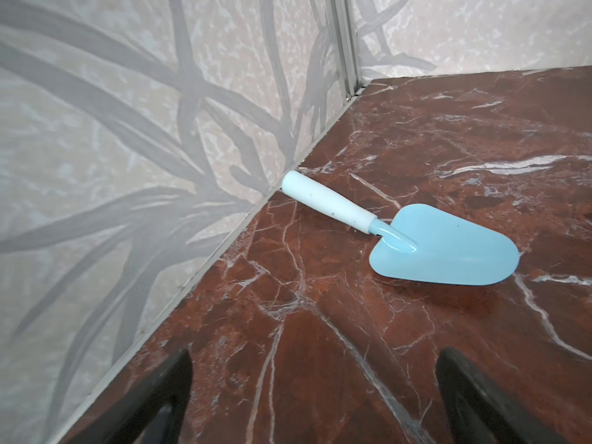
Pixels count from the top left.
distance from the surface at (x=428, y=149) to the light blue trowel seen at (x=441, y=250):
137mm
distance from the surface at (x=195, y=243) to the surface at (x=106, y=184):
111mm
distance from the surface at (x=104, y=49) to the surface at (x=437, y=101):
364mm
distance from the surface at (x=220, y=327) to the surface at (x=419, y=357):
151mm
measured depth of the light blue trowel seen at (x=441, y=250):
173mm
